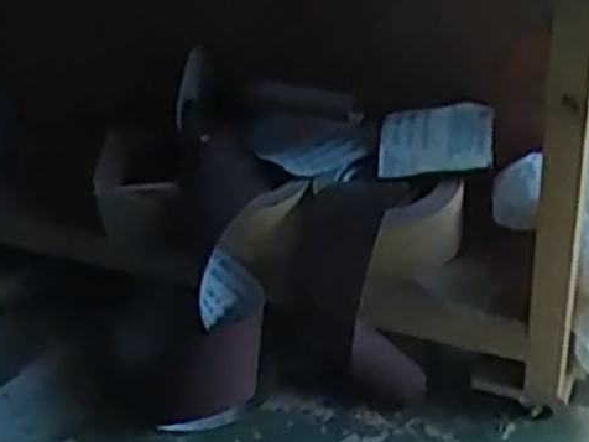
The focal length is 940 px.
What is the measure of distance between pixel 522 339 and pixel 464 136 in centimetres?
26.7

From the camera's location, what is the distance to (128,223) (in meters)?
1.33

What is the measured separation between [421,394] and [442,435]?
0.06 meters

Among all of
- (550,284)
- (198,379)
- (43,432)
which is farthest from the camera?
(43,432)

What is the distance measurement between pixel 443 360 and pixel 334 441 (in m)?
0.18

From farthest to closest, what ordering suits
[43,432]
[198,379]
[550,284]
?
[43,432] → [198,379] → [550,284]

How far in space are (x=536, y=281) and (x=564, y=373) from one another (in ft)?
0.54

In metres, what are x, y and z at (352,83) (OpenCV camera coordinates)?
(0.075, -0.180, 1.226)

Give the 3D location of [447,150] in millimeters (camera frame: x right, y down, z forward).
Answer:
(198, -92, 1220)

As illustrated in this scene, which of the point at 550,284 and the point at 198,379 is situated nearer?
the point at 550,284

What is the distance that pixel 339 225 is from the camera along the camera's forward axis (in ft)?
3.98

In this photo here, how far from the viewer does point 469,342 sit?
119.7cm

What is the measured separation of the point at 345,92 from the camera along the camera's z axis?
123.5cm

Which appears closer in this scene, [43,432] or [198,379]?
[198,379]

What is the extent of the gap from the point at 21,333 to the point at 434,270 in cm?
66.6

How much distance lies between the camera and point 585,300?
112.3 centimetres

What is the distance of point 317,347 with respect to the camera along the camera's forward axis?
131.9 cm

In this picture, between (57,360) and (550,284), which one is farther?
(57,360)

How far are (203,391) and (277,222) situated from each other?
0.23 m

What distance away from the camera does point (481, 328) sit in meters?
1.17

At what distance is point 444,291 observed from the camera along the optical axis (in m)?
1.19

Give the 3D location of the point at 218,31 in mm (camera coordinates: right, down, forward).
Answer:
(-101, -252, 1246)

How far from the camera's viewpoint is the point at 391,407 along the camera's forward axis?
128.6 centimetres
